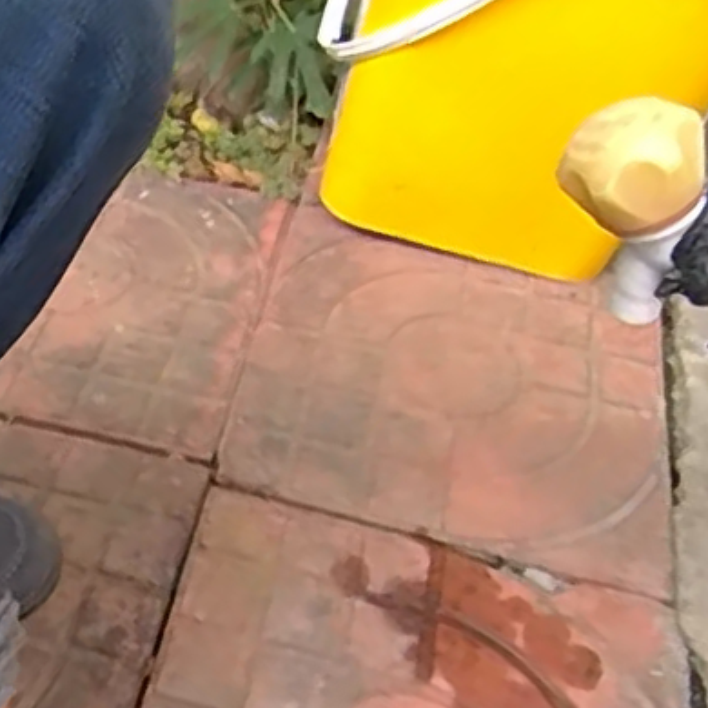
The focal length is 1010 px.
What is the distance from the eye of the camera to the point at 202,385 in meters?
0.709

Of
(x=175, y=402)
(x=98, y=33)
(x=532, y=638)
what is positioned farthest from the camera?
(x=175, y=402)

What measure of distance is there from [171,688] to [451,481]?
0.767 ft

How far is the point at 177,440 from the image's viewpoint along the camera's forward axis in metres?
0.672

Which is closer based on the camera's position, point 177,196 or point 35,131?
point 35,131

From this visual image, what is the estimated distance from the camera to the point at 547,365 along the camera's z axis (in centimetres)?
77.6

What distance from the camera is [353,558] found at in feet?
2.071

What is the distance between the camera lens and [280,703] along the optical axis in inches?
22.06

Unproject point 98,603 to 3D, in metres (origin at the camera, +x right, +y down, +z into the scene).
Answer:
(-0.151, 0.147, 0.584)

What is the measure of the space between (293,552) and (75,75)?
411mm

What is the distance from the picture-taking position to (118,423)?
674mm

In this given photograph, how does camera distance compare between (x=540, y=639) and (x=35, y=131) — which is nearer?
(x=35, y=131)

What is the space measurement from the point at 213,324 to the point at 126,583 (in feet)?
0.752

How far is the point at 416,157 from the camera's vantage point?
0.773 m

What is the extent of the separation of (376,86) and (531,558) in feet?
1.140

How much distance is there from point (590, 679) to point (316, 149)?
0.476 m

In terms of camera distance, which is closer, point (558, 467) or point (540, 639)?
point (540, 639)

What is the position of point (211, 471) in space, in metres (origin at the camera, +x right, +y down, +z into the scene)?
(-0.094, 0.076, 0.657)

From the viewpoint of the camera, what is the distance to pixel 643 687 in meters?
0.614

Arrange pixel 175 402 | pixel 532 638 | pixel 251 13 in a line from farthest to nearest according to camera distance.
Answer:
pixel 251 13
pixel 175 402
pixel 532 638

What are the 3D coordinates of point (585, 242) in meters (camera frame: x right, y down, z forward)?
(0.160, -0.080, 0.754)

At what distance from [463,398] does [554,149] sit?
7.19 inches

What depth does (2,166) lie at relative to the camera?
26.8cm
